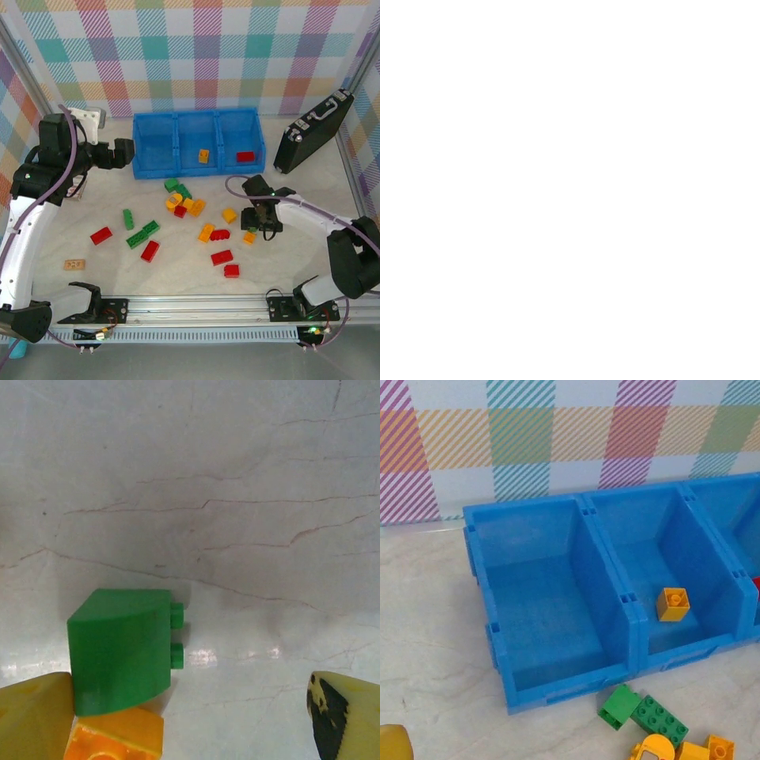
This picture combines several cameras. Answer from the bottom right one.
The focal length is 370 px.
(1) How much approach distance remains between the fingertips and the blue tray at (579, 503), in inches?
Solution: around 16.5 inches
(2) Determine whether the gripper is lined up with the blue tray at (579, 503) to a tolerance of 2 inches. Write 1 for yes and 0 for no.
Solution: 1
